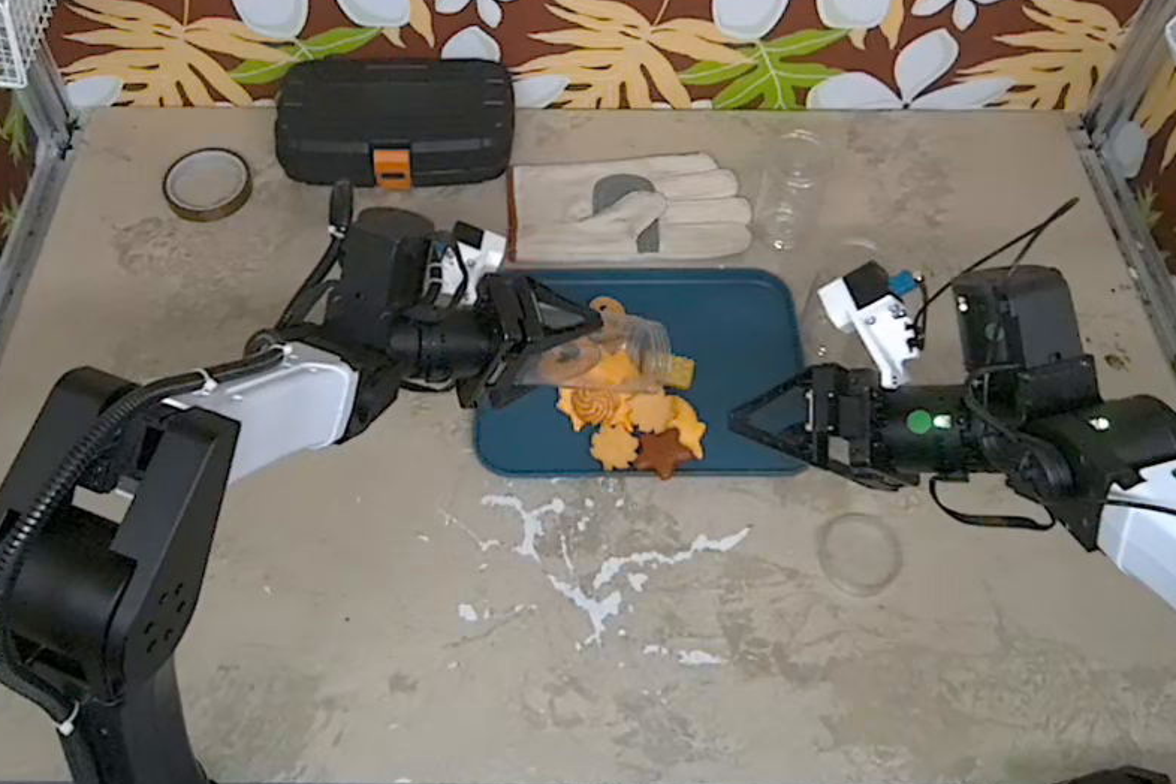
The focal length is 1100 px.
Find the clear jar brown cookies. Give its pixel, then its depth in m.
(790, 202), 1.115 m
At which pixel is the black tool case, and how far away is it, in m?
(379, 124), 1.156 m
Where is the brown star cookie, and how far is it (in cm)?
(659, 451), 95.4 cm
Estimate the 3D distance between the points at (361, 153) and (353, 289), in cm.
38.3
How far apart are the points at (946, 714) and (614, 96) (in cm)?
70.9
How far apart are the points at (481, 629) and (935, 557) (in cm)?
38.1
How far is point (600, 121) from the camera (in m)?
1.246
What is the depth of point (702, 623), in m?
0.885
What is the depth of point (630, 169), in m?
1.178
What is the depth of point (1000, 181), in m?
1.206
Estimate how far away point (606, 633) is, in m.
0.878
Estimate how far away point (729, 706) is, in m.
0.847
